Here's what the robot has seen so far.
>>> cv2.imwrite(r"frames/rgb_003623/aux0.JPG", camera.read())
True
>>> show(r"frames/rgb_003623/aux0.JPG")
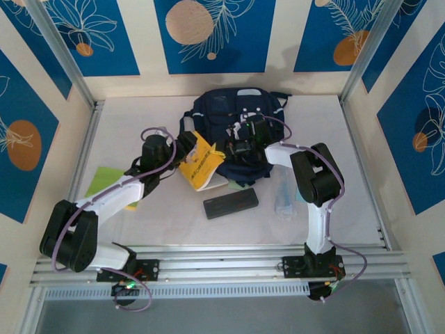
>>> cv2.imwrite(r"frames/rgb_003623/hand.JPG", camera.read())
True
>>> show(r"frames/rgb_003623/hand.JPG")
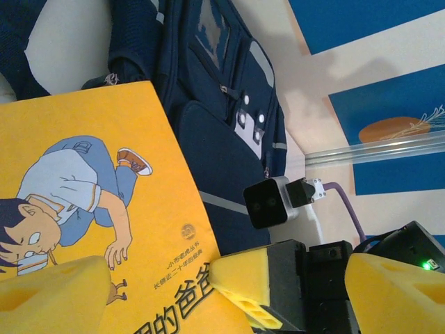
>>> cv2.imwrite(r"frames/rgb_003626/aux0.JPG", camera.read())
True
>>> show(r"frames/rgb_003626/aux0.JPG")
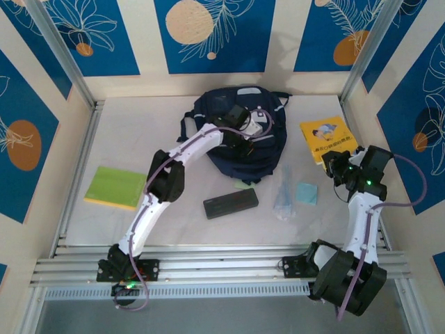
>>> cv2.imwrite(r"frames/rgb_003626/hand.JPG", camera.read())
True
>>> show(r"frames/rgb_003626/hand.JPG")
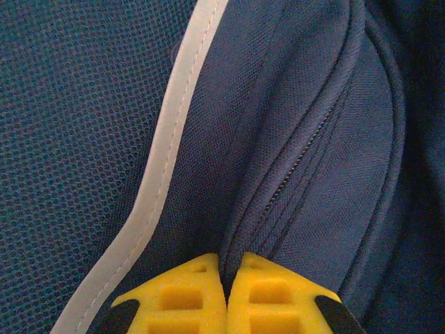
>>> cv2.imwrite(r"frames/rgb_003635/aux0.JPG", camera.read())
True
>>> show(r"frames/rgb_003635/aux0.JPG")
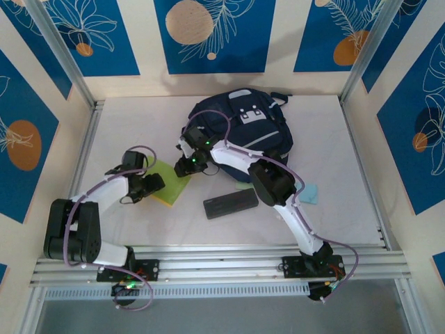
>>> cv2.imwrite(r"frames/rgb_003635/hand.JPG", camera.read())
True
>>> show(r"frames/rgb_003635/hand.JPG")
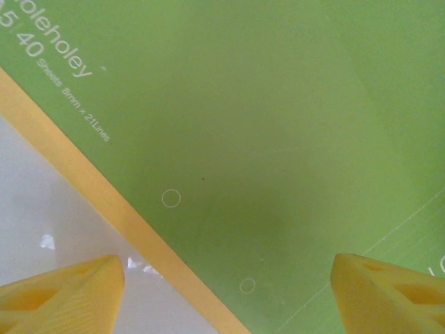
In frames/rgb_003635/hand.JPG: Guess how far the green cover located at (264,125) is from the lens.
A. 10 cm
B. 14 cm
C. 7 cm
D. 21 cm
A
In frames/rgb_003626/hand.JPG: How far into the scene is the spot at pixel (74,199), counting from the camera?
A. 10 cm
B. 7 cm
A
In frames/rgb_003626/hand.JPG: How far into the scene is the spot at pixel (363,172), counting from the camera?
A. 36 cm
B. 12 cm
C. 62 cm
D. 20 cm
B
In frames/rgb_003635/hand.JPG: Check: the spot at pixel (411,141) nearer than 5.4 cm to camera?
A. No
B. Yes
A
